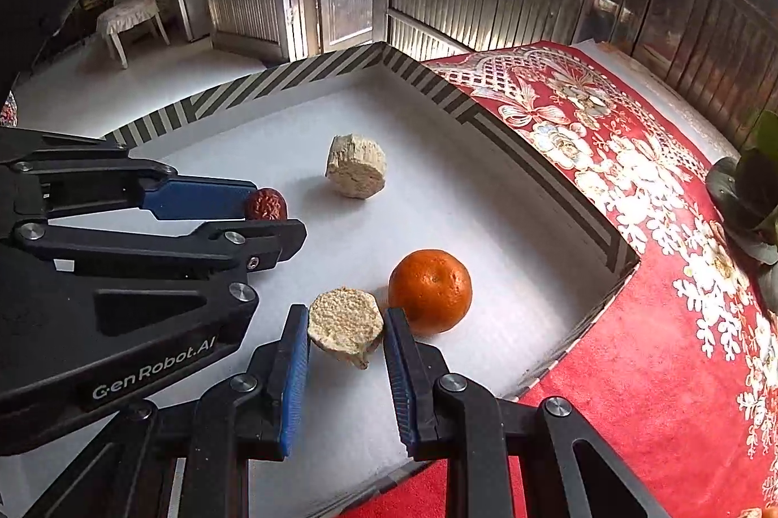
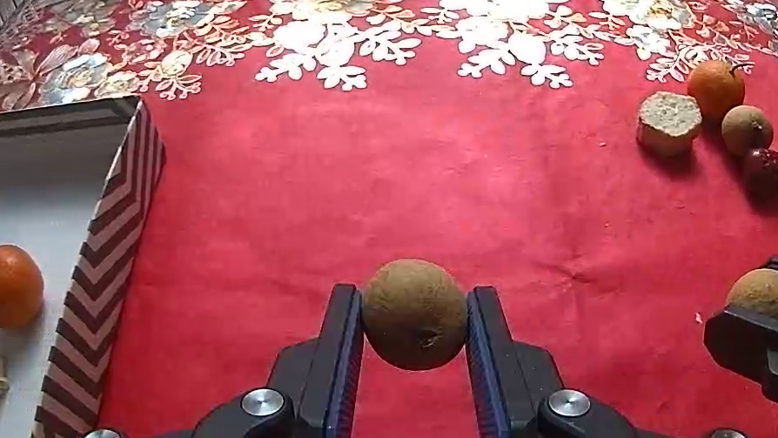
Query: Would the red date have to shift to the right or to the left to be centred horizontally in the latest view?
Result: left
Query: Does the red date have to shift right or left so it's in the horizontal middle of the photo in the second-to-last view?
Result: right
